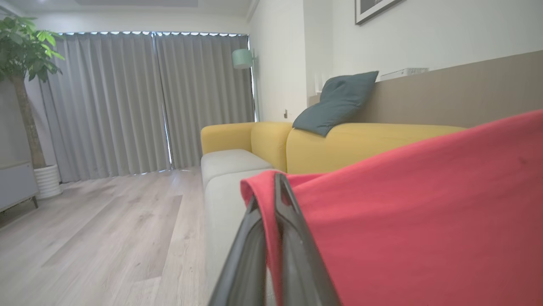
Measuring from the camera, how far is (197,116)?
132.40 inches

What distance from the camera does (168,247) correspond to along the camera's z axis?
49.34 inches

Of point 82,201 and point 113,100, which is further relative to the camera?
point 113,100

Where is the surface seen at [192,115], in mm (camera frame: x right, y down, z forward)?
(-1287, -745, 3337)

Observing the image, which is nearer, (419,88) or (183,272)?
(419,88)

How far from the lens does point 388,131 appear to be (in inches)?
29.08

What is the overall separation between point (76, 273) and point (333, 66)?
2.299 m

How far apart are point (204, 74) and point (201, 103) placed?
0.453 meters

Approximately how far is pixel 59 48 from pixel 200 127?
2.132 m

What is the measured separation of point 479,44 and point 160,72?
3517 millimetres

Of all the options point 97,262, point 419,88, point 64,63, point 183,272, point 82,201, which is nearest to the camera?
point 419,88

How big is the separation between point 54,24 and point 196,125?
222.0 cm

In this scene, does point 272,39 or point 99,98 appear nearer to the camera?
point 272,39

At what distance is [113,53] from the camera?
9.353 ft

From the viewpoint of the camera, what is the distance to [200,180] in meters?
2.654

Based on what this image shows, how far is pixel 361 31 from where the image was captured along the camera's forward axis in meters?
1.486

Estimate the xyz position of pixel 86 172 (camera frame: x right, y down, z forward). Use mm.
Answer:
(-2775, 162, 3001)

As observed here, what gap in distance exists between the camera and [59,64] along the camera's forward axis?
2.668 metres

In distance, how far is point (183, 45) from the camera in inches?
122.32

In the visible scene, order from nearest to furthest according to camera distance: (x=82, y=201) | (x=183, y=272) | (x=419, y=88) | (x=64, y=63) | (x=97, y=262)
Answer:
(x=419, y=88)
(x=183, y=272)
(x=97, y=262)
(x=82, y=201)
(x=64, y=63)

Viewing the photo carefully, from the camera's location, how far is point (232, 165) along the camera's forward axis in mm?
1696

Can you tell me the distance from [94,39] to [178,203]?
2753 mm

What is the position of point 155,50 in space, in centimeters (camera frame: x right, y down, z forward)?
(-173.6, -164.9, 300.9)
